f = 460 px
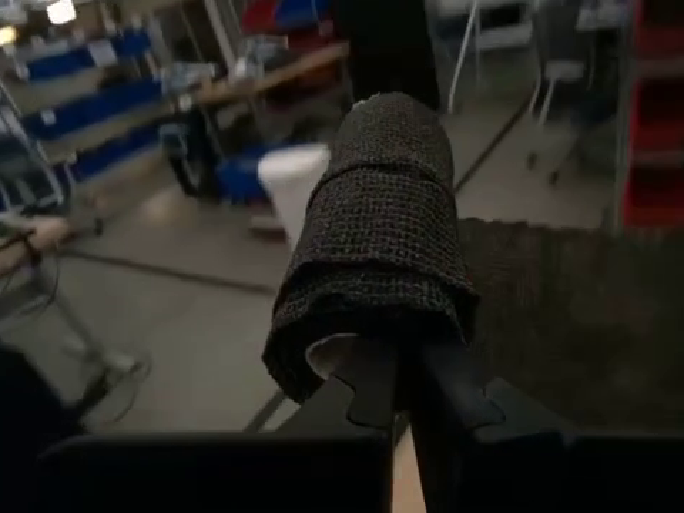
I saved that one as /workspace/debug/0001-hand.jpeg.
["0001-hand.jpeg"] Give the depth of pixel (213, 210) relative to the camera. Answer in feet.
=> 14.7 feet
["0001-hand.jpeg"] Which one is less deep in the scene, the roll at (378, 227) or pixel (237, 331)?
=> the roll at (378, 227)
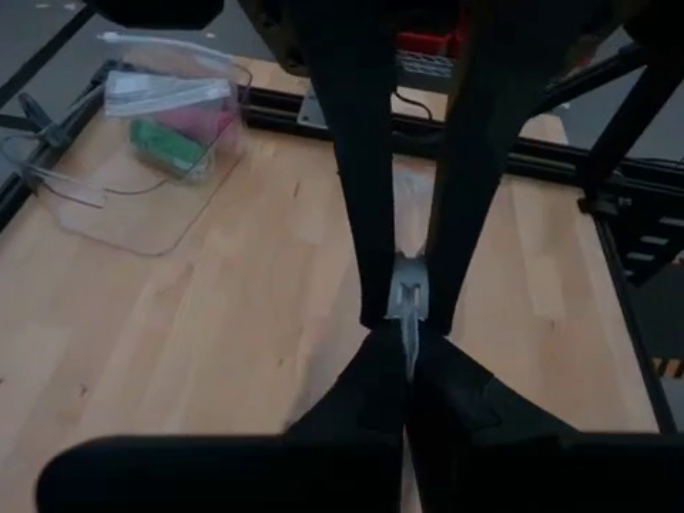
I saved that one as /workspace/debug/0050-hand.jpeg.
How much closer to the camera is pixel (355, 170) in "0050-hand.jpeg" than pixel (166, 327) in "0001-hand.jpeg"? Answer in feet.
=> 9.2 feet
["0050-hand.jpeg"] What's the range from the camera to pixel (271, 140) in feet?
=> 2.2 feet
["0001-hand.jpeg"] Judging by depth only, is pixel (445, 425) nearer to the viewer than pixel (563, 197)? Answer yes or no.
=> yes
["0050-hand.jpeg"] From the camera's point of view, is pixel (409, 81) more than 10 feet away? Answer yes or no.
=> no
